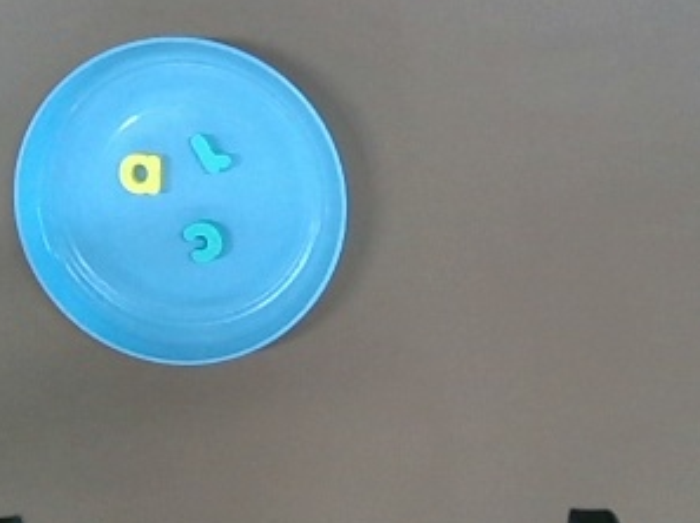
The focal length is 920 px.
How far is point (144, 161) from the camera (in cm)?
55.4
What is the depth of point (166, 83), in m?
0.545
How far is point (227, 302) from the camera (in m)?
0.572
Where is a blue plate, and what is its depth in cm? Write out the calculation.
Location: (177, 184)
Endpoints: (15, 201), (345, 201)
Span in pixels = 345 − 15 = 330 px
True span ≈ 19.7 cm
Distance = focal length × true span / span in pixels = 920 × 19.7 / 330 = 54.9 cm
